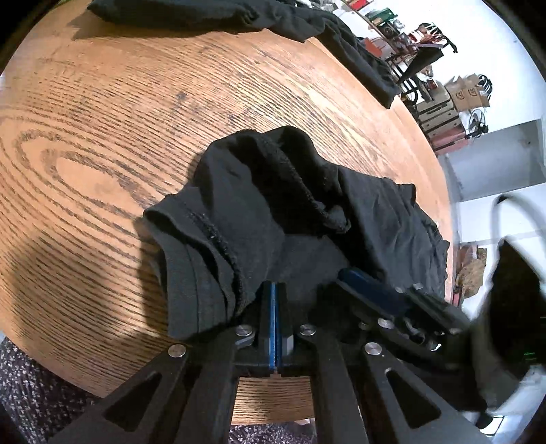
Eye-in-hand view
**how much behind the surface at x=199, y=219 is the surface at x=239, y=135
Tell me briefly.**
by 2.3 centimeters

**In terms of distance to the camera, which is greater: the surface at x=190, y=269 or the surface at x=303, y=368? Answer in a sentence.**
The surface at x=190, y=269 sits farther back.

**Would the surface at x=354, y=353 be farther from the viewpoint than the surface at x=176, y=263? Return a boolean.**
False

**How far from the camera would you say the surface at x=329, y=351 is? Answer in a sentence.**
It's 6.5 centimeters away.

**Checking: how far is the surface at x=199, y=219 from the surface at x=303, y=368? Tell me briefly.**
approx 8.8 centimeters

